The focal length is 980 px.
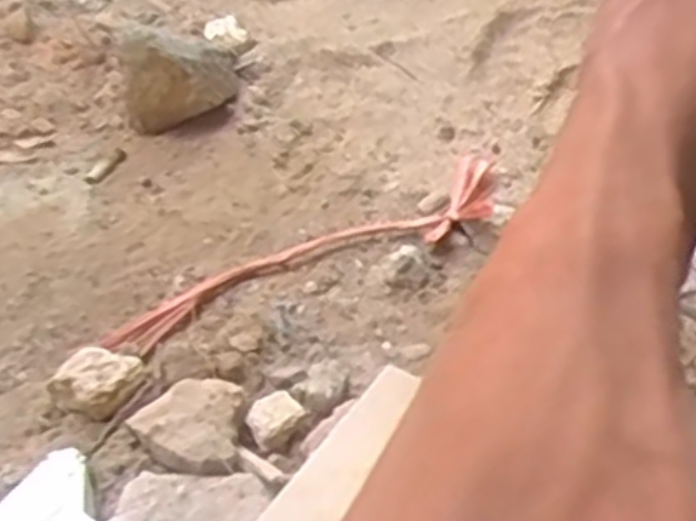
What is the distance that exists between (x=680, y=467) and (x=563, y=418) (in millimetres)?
20

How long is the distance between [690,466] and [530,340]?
1.32 inches

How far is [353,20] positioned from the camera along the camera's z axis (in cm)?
71.5

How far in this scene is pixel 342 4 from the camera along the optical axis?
2.411 feet

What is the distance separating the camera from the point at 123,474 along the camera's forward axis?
42.1 cm

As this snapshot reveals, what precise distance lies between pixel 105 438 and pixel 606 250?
1.020 ft

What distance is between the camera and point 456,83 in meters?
0.650

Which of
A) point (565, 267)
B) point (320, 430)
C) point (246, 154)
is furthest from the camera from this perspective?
point (246, 154)

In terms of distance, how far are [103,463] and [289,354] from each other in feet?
0.336

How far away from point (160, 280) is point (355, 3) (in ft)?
1.050

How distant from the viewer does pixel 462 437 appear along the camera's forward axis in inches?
6.80

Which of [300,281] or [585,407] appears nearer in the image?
[585,407]

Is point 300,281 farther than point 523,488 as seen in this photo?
Yes

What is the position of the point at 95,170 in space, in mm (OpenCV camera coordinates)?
(-154, -55, 591)

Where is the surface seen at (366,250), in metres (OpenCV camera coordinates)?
(0.010, -0.005, 0.536)

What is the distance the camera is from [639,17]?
24.0cm

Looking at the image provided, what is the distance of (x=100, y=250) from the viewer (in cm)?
53.0

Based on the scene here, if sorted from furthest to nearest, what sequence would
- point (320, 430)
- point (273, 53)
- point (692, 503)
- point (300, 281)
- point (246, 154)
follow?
1. point (273, 53)
2. point (246, 154)
3. point (300, 281)
4. point (320, 430)
5. point (692, 503)

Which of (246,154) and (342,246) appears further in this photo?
(246,154)

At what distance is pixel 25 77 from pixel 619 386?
23.92 inches

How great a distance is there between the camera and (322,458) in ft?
1.021

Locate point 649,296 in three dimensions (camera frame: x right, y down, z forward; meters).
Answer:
(0.054, 0.006, 0.178)

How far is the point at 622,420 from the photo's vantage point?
0.540 ft
